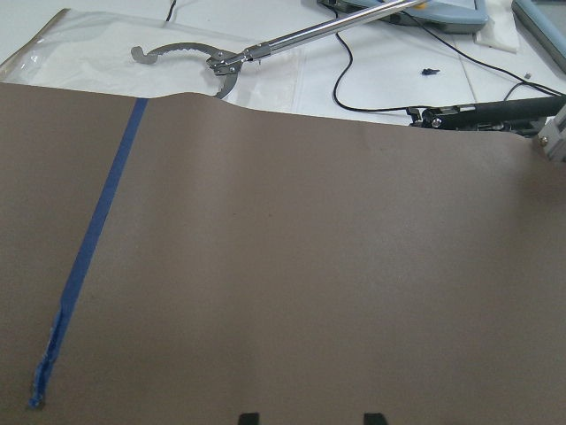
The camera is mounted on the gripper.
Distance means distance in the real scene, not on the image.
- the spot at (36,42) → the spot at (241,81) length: 29.0 centimetres
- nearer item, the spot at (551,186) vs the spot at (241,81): the spot at (551,186)
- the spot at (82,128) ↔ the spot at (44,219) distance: 9.1 centimetres
